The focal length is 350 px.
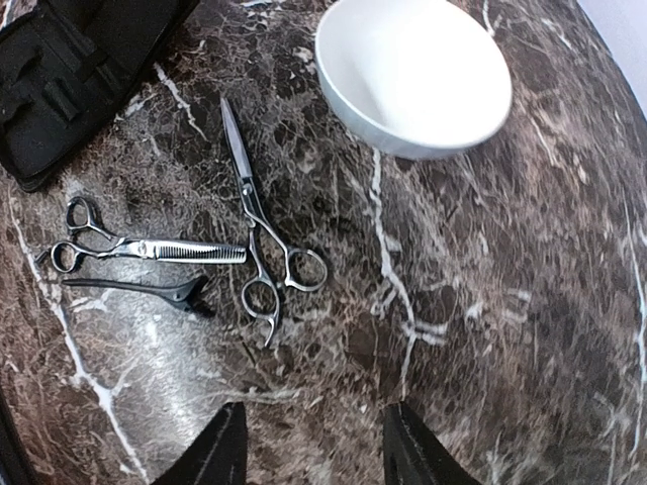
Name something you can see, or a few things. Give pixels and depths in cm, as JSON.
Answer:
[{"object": "black clip", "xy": [179, 293], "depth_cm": 19.9}]

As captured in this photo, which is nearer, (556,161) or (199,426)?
(199,426)

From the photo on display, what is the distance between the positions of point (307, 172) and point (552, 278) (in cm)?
20.2

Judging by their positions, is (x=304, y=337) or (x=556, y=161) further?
(x=556, y=161)

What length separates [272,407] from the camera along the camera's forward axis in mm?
204

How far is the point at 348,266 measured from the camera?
218 millimetres

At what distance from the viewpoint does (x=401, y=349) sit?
0.213 metres

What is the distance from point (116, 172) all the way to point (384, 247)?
0.195 metres

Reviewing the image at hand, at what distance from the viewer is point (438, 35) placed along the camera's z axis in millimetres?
190

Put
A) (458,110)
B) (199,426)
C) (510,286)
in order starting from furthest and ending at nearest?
(510,286) → (199,426) → (458,110)

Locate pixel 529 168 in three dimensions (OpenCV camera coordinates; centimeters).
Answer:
(17.0, -5.9, 23.4)

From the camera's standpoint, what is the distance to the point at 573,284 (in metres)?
0.224

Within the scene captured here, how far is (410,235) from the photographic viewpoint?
0.222 m

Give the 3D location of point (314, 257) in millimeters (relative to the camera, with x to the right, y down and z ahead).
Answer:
(0, 9, 217)

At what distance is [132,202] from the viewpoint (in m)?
0.216

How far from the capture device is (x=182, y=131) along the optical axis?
0.224m

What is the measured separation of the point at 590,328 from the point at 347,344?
211 millimetres

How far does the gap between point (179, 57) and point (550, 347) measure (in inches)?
14.47
